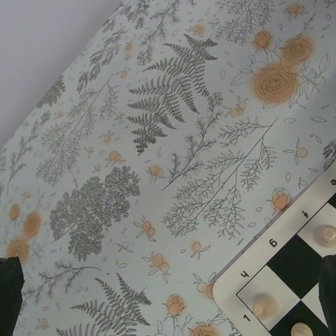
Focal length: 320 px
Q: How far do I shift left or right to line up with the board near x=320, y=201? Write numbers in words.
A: right: five inches
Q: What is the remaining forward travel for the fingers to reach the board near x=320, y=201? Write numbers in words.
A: six inches
